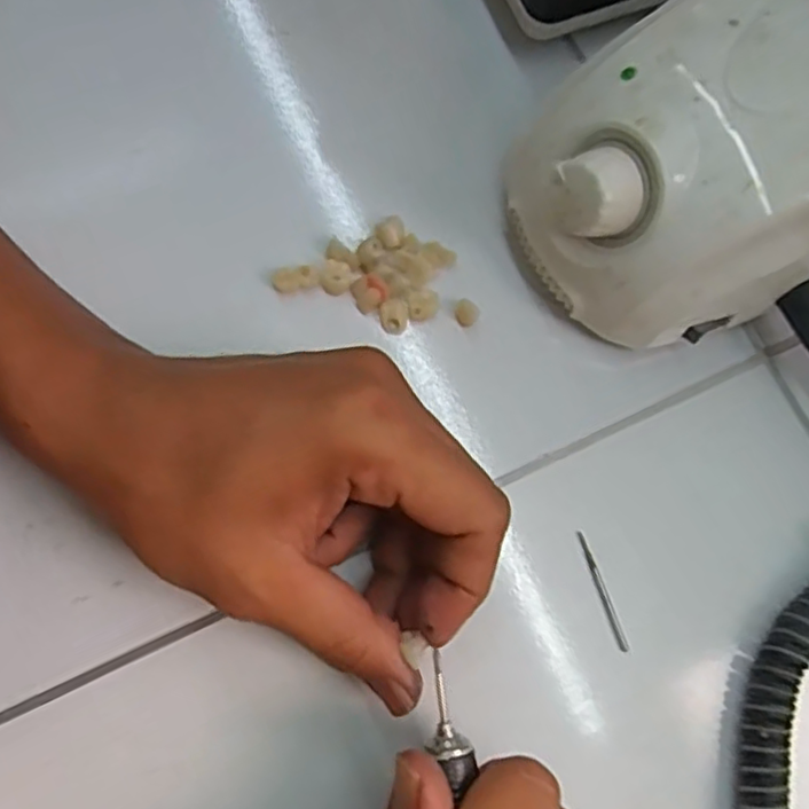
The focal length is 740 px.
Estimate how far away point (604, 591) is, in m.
0.27
